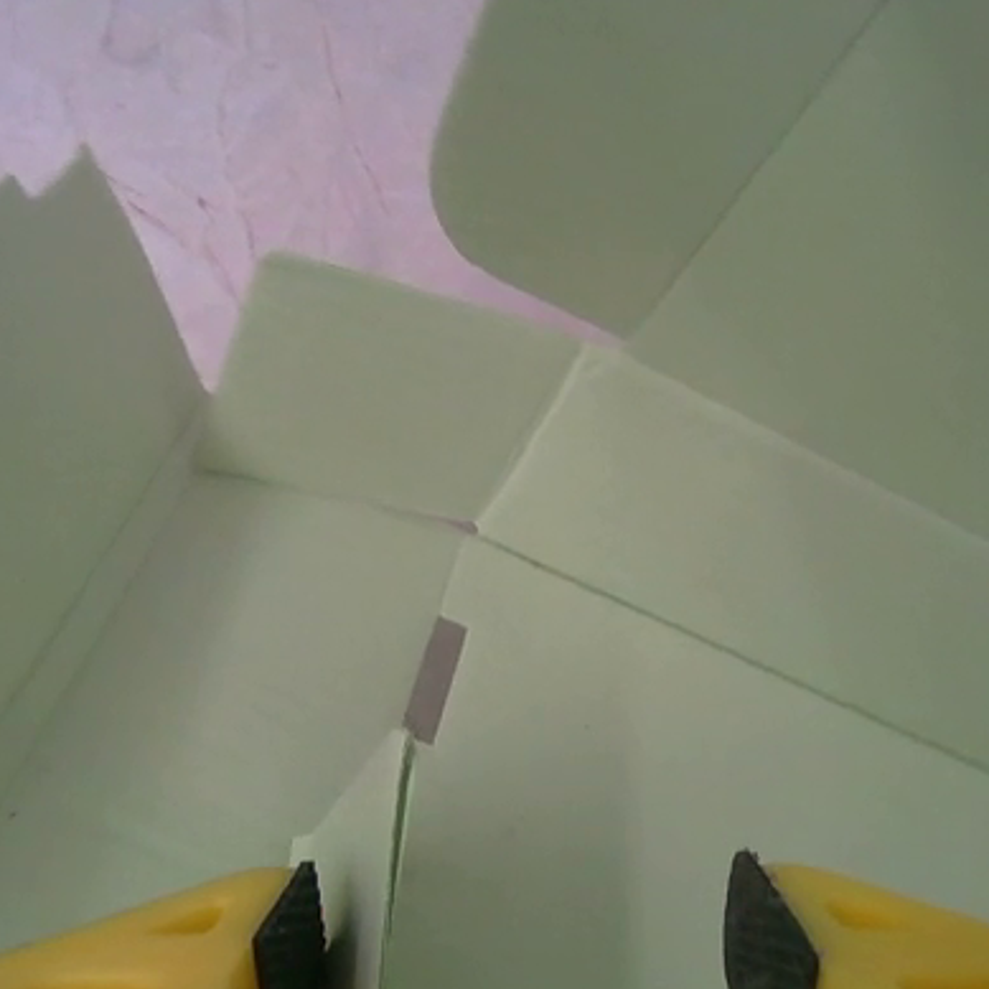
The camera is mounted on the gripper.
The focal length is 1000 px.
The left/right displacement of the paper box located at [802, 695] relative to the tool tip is 0.05 meters right.
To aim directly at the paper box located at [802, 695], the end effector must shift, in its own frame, down.
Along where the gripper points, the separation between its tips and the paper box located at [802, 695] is 0.08 meters.
